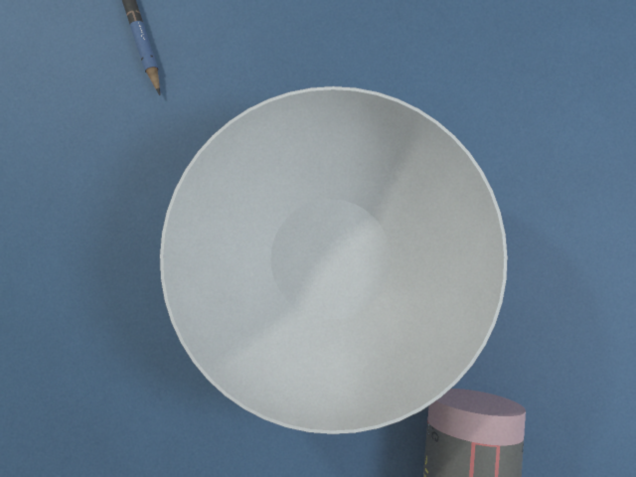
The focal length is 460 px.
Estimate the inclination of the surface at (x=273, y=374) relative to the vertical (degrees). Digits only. 32
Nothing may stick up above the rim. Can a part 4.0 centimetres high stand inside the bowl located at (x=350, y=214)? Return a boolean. True
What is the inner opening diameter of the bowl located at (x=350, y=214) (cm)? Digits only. 16.9
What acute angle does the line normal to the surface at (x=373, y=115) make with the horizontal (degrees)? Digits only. 18
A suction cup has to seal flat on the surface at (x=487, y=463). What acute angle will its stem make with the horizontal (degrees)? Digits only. 88
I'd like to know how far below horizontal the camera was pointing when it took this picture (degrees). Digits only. 87
